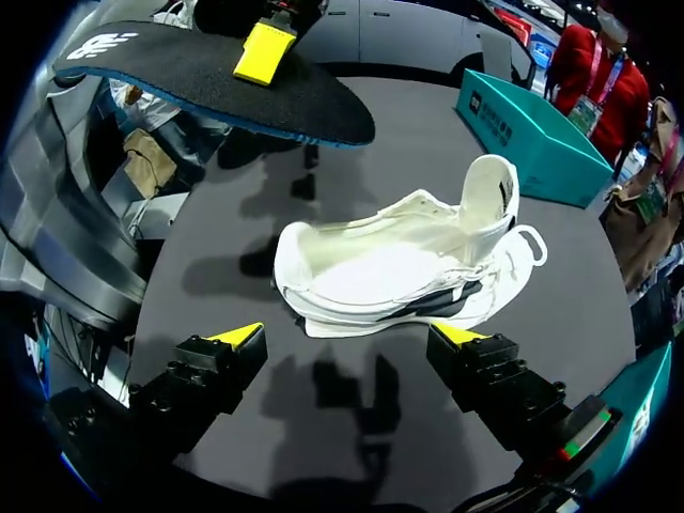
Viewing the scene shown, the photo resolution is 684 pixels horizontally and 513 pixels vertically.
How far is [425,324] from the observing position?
0.227 m

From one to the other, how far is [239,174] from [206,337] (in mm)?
288

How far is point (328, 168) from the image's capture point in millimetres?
366

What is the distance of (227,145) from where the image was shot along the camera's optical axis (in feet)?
1.435

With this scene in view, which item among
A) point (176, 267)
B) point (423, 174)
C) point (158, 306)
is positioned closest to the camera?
point (158, 306)

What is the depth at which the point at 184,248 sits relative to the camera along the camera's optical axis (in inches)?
11.34

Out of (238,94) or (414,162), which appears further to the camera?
(414,162)

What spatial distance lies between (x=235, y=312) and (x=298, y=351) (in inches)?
3.55

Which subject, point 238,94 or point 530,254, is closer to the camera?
point 238,94

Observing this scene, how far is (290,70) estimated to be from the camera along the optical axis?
10.4 centimetres

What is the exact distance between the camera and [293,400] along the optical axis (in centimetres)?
18.7

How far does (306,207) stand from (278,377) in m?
0.227

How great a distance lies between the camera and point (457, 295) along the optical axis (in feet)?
0.573

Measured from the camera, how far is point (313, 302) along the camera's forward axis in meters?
0.161

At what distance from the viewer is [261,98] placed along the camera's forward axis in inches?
3.37

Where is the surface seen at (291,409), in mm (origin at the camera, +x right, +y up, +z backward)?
(-57, -166, -181)

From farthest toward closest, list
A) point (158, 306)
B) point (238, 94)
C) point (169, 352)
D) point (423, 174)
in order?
point (423, 174) > point (158, 306) > point (169, 352) > point (238, 94)

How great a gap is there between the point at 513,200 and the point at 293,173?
0.336 metres

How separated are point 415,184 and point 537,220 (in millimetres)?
243

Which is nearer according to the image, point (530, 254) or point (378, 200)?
point (530, 254)

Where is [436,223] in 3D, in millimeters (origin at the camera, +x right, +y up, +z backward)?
(80, 21, -193)

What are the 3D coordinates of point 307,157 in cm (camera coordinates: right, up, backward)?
(-7.3, 16.2, -38.6)

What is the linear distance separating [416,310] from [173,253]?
353mm
